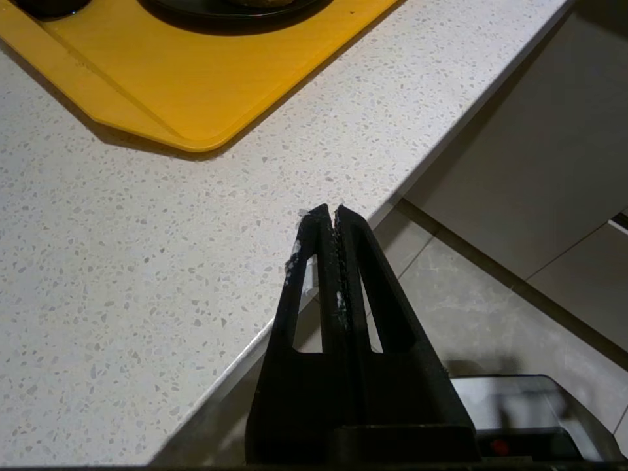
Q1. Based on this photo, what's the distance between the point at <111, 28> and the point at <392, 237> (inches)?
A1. About 39.2 in

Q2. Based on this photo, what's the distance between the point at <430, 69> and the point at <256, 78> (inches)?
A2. About 5.4 in

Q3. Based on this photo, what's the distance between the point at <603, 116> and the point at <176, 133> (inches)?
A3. About 25.2 in

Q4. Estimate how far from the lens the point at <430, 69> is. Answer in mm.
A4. About 343 mm

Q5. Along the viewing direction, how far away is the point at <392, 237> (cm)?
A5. About 124.2 cm

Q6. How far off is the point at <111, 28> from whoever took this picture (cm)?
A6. About 34.7 cm

